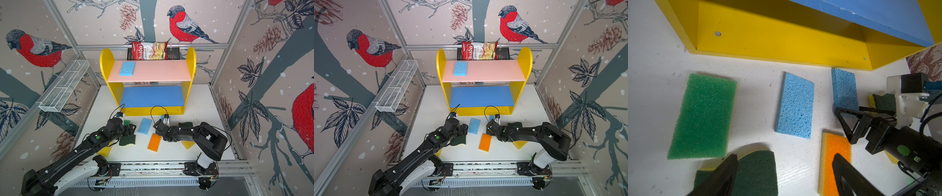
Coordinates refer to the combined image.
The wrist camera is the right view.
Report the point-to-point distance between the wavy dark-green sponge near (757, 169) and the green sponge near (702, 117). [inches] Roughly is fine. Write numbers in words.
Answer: four inches
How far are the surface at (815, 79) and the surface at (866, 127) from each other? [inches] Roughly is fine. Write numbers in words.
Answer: six inches
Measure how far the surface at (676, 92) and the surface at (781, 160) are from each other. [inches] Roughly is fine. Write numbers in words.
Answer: eight inches
